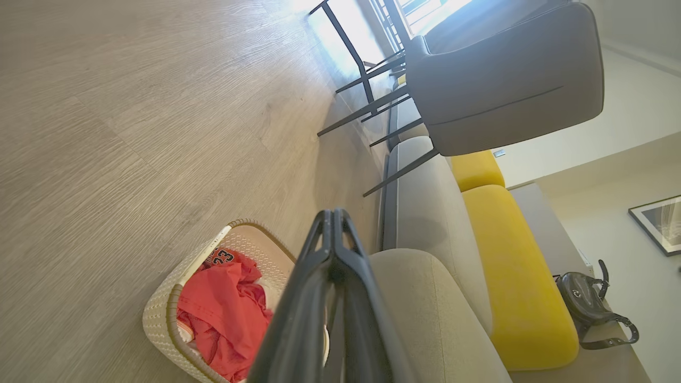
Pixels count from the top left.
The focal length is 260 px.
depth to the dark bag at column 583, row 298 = 147.3cm
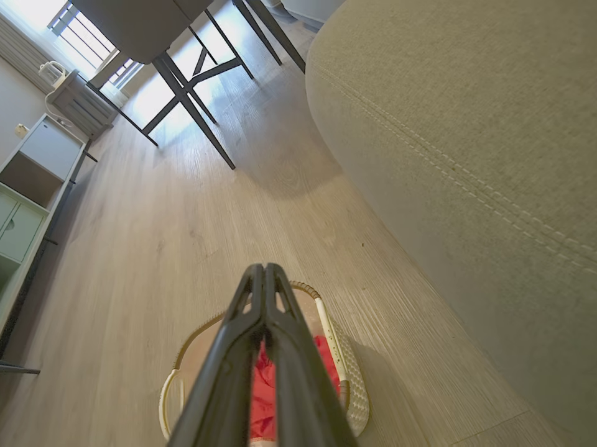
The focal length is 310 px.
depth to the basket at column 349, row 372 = 39.2cm
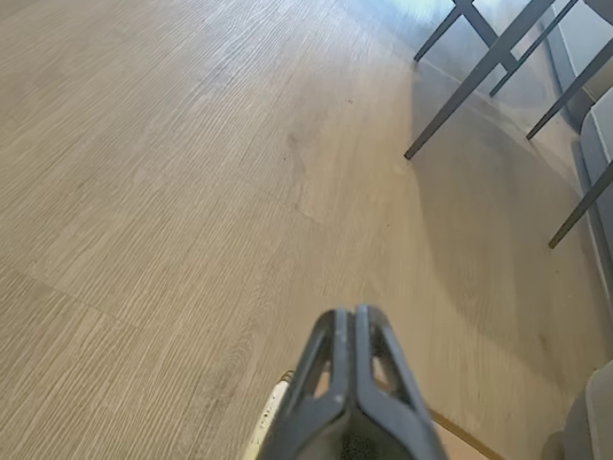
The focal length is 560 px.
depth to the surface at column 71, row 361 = 55.6cm
